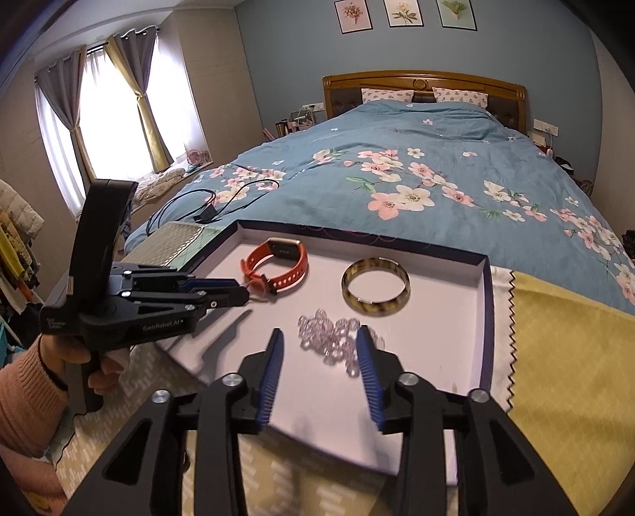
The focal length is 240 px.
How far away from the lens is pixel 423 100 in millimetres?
1423

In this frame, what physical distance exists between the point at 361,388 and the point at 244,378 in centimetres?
10.4

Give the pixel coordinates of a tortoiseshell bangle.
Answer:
[375,286]

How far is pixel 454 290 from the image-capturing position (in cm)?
20.0

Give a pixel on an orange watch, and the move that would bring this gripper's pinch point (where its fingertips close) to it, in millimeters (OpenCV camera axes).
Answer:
(278, 262), offset (-46, -50, 143)

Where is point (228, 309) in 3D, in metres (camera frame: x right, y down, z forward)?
(-0.091, 0.034, 0.231)

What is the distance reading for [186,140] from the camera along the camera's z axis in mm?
2089

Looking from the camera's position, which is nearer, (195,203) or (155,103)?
(195,203)

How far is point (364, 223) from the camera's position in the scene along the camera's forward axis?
0.428m

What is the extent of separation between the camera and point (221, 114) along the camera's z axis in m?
2.001

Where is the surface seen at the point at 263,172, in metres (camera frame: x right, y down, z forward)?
(-0.225, -0.416, 0.913)

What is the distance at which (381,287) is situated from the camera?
0.218 metres

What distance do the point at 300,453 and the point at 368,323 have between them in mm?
114

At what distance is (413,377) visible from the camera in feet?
0.250

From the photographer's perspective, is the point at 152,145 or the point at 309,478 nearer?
the point at 309,478

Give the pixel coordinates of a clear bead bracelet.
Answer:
(330, 334)

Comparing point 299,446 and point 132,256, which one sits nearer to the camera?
point 299,446

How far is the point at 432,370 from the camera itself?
0.499 ft

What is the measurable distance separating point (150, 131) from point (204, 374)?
2.639 m

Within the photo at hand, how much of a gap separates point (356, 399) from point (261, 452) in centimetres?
7.5
